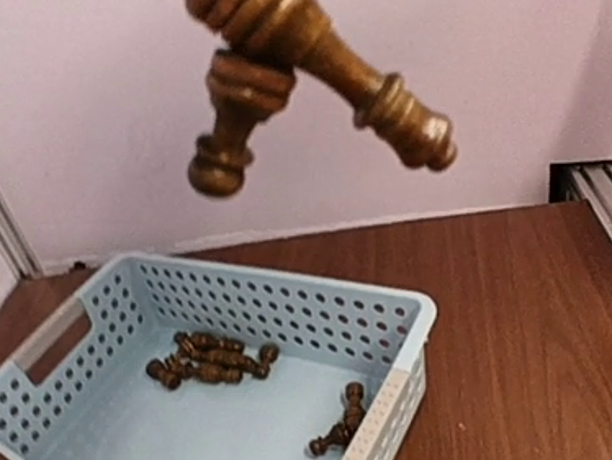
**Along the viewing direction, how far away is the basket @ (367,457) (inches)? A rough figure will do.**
10 inches

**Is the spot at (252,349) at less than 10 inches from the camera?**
no

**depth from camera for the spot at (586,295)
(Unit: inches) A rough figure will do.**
16 inches

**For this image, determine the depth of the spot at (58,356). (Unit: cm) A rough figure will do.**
41 centimeters

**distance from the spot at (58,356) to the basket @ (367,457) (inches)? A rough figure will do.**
11 inches

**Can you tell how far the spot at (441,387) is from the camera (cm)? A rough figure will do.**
38 centimeters

